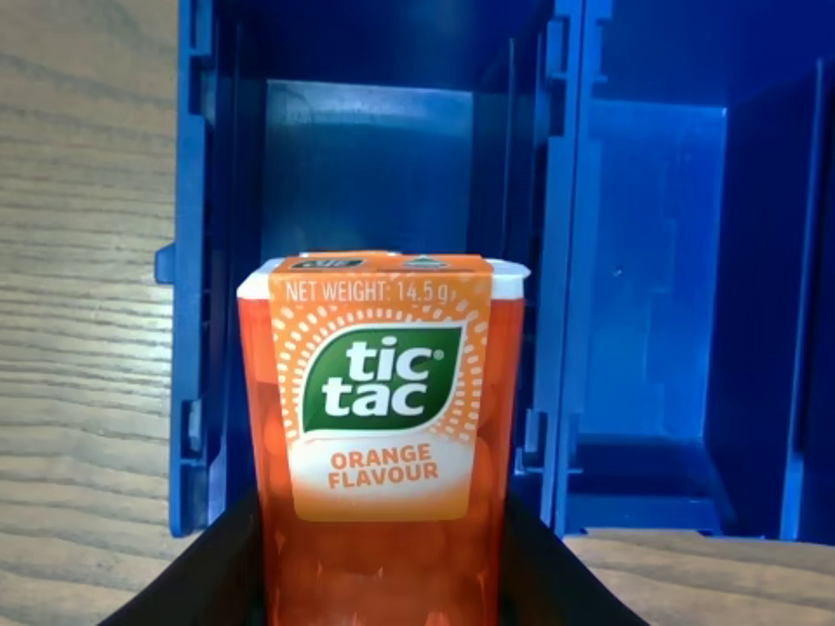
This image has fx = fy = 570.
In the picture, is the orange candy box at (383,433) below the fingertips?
no
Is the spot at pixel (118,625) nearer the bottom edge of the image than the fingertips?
yes
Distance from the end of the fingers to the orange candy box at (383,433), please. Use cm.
around 3.2 cm
